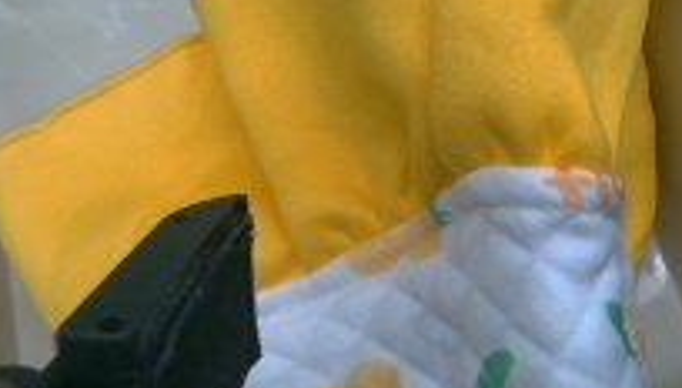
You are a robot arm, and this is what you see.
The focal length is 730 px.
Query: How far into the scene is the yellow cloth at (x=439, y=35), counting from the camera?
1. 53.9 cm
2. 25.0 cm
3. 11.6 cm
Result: 3. 11.6 cm
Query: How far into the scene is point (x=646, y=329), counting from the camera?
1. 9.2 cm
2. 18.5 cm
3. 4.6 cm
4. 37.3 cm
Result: 2. 18.5 cm
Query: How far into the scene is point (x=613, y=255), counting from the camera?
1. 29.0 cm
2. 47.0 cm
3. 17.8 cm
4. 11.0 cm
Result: 4. 11.0 cm
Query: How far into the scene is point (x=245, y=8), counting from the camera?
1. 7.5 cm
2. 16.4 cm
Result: 2. 16.4 cm
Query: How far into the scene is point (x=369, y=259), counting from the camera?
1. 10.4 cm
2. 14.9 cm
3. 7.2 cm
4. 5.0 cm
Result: 2. 14.9 cm
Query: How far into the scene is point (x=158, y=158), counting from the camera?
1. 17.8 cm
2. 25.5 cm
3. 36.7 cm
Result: 1. 17.8 cm
